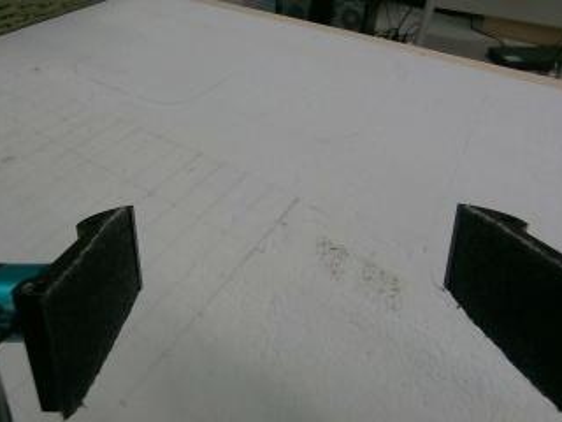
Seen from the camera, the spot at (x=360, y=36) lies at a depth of 43.4 cm.
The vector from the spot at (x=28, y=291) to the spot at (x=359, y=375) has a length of 13.8 cm.
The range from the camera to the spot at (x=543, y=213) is 23.9 cm.
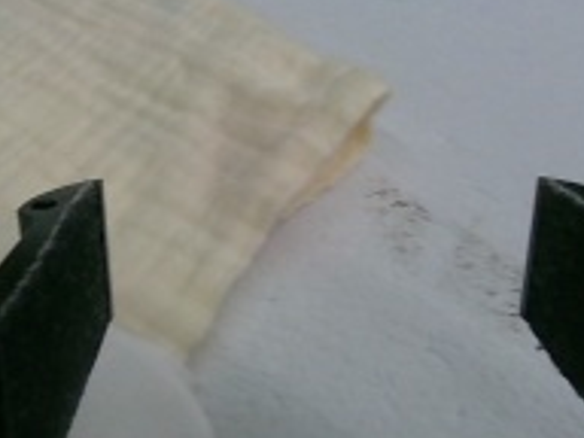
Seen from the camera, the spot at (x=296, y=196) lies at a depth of 16.1 cm.
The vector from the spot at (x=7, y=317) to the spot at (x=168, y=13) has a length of 15.3 cm.
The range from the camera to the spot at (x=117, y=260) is 15.9 cm.
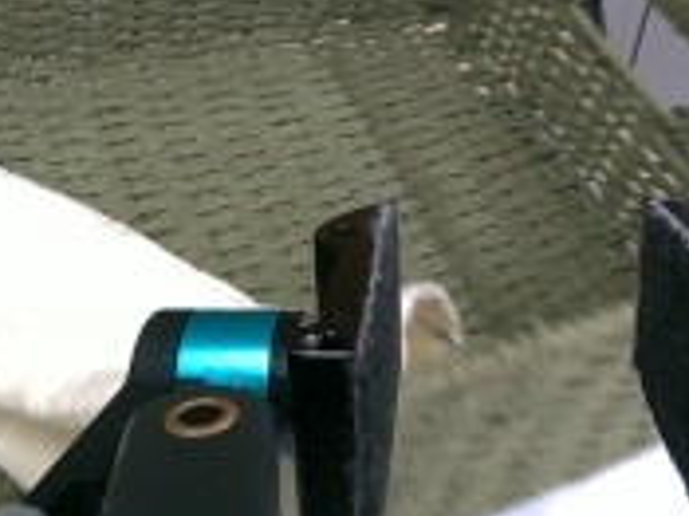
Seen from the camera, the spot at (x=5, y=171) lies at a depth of 32.0 cm.
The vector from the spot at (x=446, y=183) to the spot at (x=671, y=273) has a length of 27.3 cm.
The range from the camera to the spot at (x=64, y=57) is 38.7 cm.
